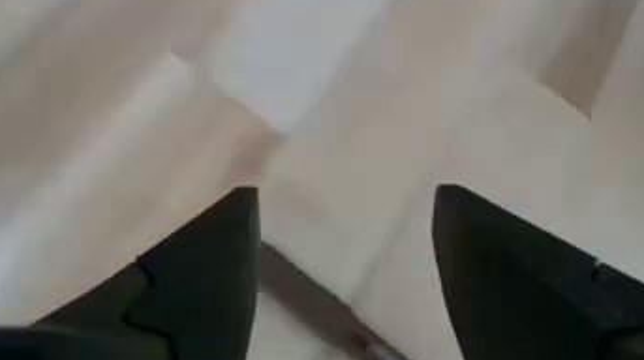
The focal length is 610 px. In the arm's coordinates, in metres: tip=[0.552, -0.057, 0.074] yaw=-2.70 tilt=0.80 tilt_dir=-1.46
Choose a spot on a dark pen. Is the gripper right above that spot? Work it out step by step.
Dark pen: pixel (342, 325)
Where the gripper would land: (257, 269)
Error right in the picture ≈ 0.024 m
Error up in the picture ≈ -0.014 m
Picture right, in the arm's axes = (cos(yaw), sin(yaw)) = (cos(-2.70), sin(-2.70)) = (-0.904, -0.427)
Picture up, in the arm's axes = (-sin(yaw), cos(yaw)) = (0.427, -0.904)
Move = error right × picture right + error up × picture up = 0.024 × (-0.904, -0.427) + (-0.014) × (0.427, -0.904) = (-0.028, 0.002) m
Goal = tip + move = (0.552, -0.057) + (-0.028, 0.002) = (0.524, -0.055) m
Length of the move = √((-0.028)² + 0.002²) = 0.028 m
Lined up (within 0.02 m)? 0.028 ≥ 0.02, so no
